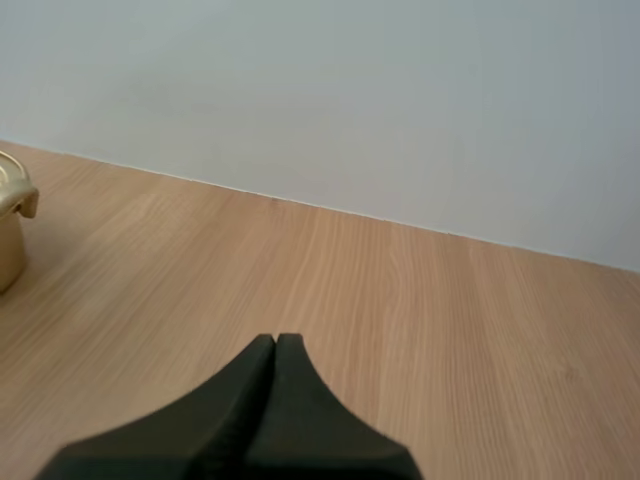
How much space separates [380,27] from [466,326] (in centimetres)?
26.2

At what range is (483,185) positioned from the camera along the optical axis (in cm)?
39.2

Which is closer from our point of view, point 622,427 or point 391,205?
point 622,427

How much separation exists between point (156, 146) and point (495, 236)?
1.281ft

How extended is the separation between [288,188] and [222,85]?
12.5cm

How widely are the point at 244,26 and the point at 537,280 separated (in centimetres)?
36.8

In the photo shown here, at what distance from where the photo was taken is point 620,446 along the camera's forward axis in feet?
0.805

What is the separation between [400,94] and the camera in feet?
1.172

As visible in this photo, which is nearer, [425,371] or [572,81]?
[425,371]

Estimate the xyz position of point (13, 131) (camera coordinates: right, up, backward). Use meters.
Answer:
(-0.370, 0.135, -0.460)

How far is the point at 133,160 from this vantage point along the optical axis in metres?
0.452

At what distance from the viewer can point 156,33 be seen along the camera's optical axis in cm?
36.5

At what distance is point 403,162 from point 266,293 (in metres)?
0.194

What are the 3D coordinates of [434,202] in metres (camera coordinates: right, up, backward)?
(0.119, 0.044, -0.413)

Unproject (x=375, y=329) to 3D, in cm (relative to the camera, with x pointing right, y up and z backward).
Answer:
(4.1, -6.6, -30.0)

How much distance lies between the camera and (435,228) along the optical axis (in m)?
0.430

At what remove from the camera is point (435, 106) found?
1.173ft

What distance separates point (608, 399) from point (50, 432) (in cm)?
35.6

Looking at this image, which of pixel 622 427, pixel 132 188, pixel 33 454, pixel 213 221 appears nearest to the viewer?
pixel 33 454

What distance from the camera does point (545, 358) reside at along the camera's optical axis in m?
0.298

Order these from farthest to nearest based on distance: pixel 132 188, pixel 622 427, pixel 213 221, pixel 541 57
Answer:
pixel 132 188, pixel 213 221, pixel 541 57, pixel 622 427

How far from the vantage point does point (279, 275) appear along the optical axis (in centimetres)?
33.6

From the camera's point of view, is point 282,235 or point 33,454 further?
point 282,235
